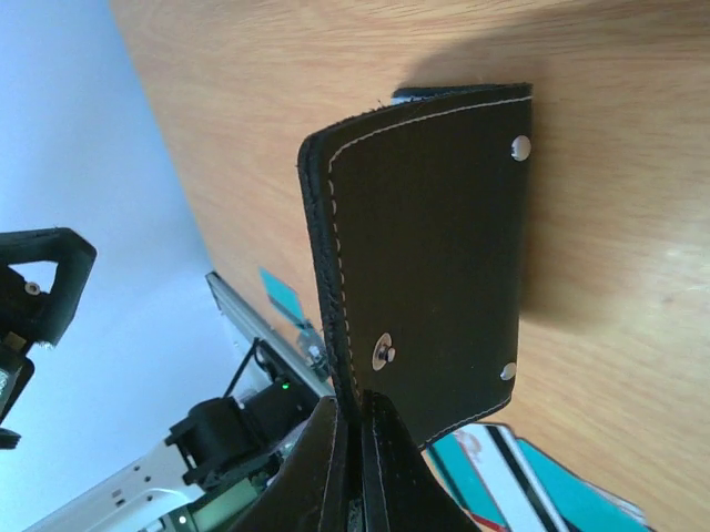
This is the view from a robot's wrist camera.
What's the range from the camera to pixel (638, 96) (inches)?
4.2
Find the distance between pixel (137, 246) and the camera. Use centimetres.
66.7
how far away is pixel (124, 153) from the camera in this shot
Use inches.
24.1
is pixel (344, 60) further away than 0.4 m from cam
no
